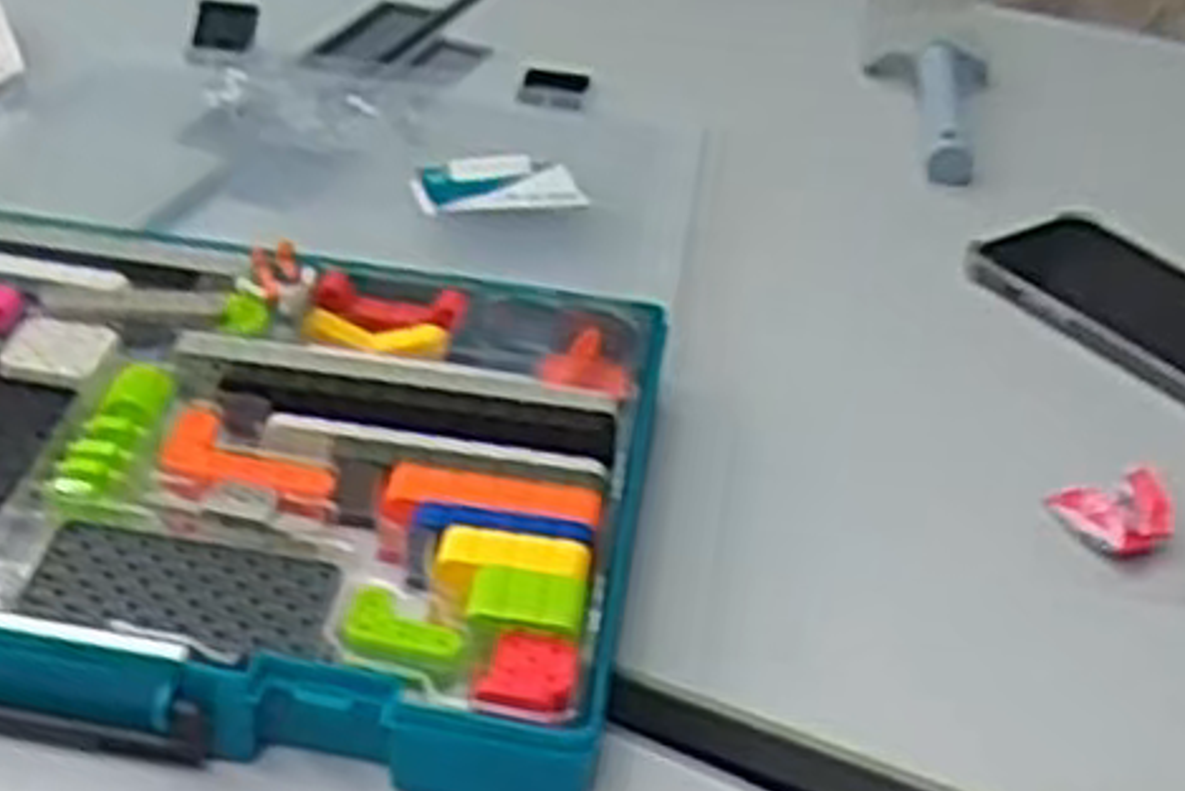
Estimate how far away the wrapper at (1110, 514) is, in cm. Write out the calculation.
Edge pixels: (1046, 507), (1174, 507)
Actual size ≈ 4.9 cm
Size in the image = 1174 - 1046 = 128 px
Focal length ≈ 1660 px
Depth = focal length * actual size / size in the image = 1660 * 4.9 / 128 = 63.5 cm
